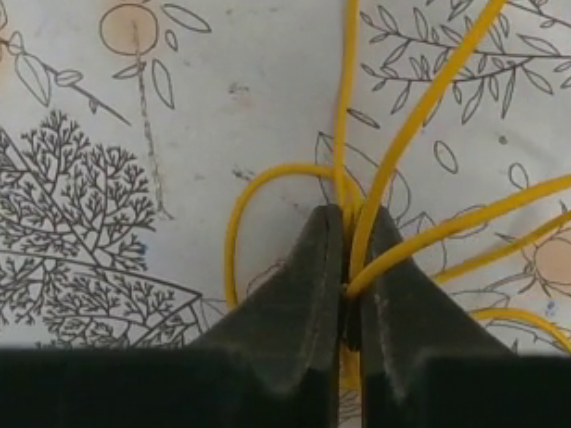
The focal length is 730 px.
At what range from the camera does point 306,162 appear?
0.15 metres

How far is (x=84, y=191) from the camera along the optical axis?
165 millimetres

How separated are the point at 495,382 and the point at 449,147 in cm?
11.8

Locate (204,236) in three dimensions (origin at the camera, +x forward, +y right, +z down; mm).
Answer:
(163, -17, 4)

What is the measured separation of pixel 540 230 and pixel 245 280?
6.4 centimetres

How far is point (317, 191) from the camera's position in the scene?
6.10 inches

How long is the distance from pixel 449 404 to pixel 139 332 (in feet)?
0.48

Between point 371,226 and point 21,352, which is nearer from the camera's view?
point 21,352

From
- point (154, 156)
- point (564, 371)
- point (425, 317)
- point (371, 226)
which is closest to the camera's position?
point (564, 371)

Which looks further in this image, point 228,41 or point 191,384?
point 228,41

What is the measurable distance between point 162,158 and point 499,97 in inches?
2.85

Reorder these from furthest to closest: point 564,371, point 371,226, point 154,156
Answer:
point 154,156
point 371,226
point 564,371

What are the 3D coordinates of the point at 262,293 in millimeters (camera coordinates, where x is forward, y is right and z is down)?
(99, -3, 10)

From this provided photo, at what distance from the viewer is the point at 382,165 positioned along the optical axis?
14.8 cm

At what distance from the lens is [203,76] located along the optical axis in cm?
15.3

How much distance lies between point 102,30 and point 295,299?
8.6 cm

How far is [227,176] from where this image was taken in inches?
6.22

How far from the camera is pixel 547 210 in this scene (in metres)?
0.15

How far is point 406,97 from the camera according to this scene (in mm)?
146

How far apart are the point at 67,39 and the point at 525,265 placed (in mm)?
108

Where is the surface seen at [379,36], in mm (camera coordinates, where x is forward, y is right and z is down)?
(144, 19, -36)

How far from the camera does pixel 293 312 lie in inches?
3.63
